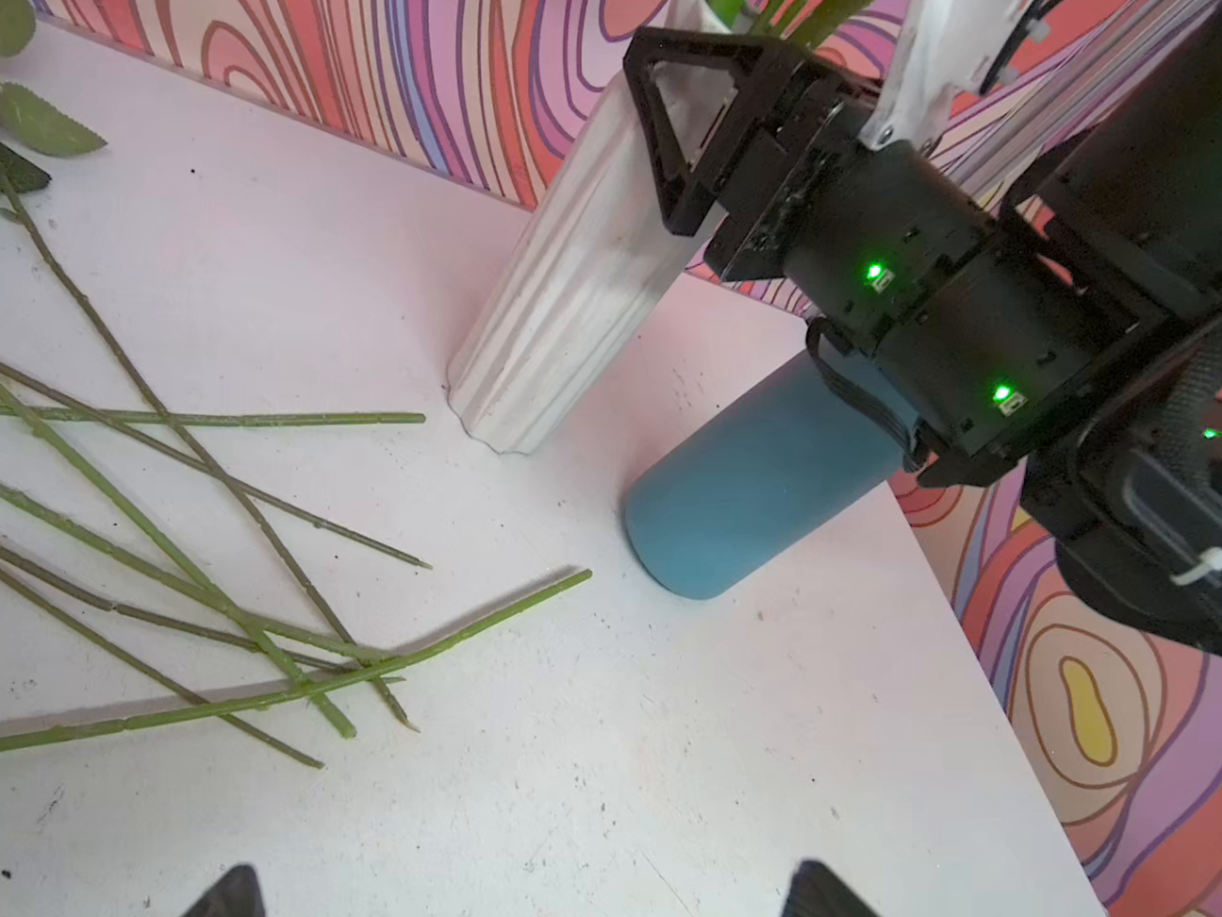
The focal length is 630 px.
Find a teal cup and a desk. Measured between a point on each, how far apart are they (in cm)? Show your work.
Teal cup: pixel (743, 489), depth ≈ 38.1 cm
Desk: pixel (592, 734), depth ≈ 35.9 cm
Offset in the image plane ≈ 16.1 cm
Depth offset = 38.1 - 35.9 = 2.2 cm
Straight-line distance = √(offset in the image plane² + depth offset²) = √(16.1² + 2.2²) = 16.2 cm
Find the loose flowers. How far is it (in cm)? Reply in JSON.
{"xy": [107, 536], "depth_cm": 27.6}
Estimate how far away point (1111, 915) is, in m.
0.557
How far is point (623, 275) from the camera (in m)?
0.320
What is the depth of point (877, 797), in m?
0.461
